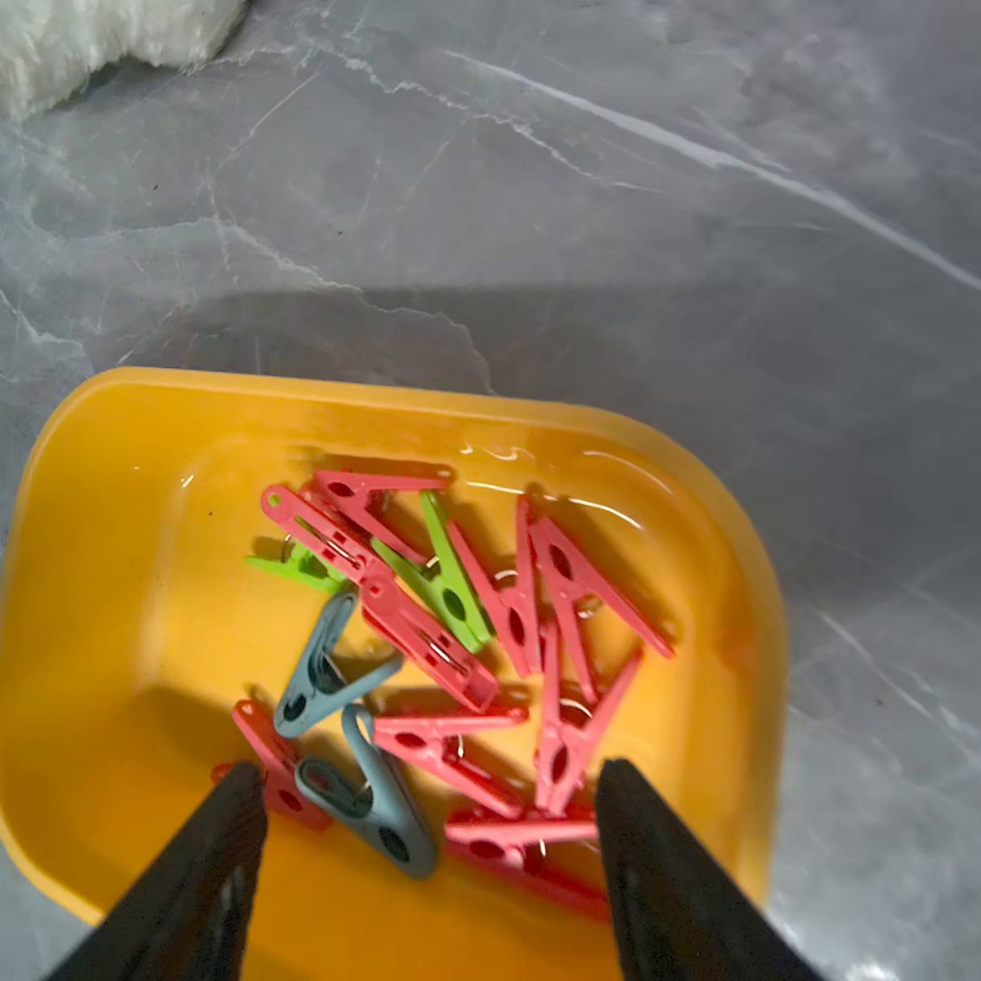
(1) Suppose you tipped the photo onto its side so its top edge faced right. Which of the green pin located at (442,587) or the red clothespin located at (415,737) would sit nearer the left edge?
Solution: the red clothespin
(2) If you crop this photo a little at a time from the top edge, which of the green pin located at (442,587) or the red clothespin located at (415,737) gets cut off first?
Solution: the green pin
